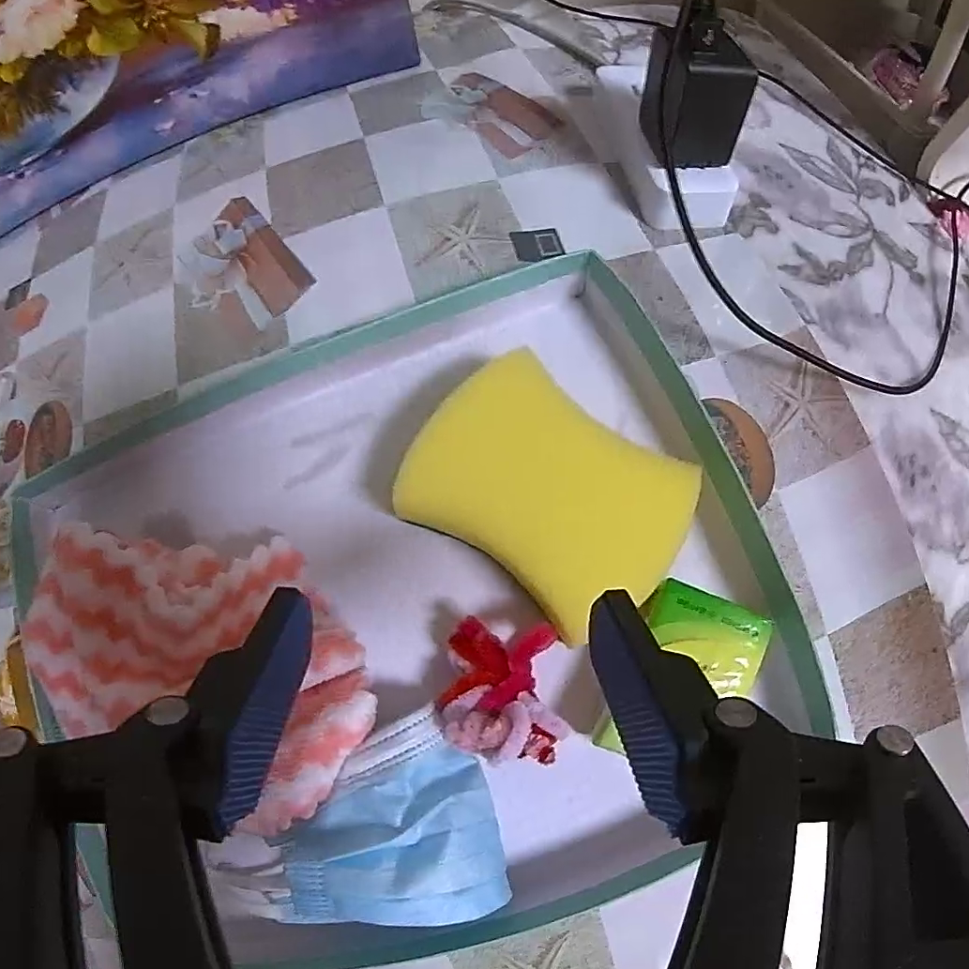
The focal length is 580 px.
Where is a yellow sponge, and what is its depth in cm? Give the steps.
Pixel: (509, 469)
Edge pixels: (438, 408), (662, 577)
Span in pixels = √((662 - 438)² + (577 - 408)²) = 281 px
Physical span ≈ 9.8 cm
Depth = focal length · physical span / span in pixels = 580 · 9.8 / 281 = 20.2 cm
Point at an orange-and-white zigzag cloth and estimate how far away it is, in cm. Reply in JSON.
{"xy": [124, 622], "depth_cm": 16.4}
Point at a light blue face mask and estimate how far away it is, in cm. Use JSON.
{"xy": [405, 842], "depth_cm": 15.4}
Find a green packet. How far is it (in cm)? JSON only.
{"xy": [692, 622], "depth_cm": 17.7}
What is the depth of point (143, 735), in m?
0.07
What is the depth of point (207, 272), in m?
0.28
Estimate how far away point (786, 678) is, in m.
0.18
